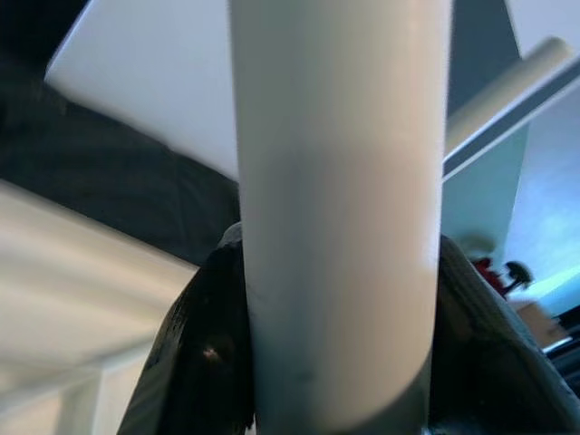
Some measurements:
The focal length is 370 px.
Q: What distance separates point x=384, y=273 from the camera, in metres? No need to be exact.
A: 0.06
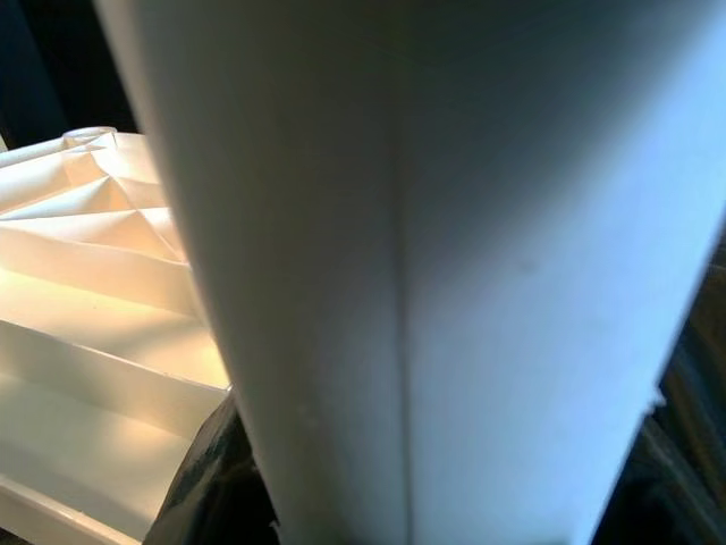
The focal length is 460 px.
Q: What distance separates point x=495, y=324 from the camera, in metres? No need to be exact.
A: 0.05
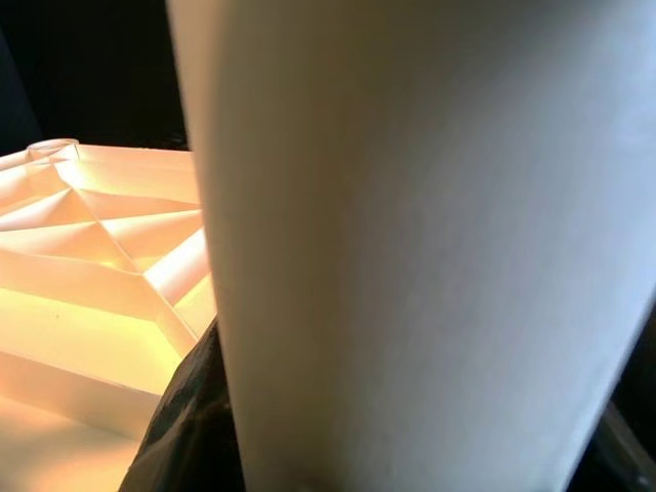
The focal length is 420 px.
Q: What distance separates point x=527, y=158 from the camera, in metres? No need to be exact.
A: 0.05
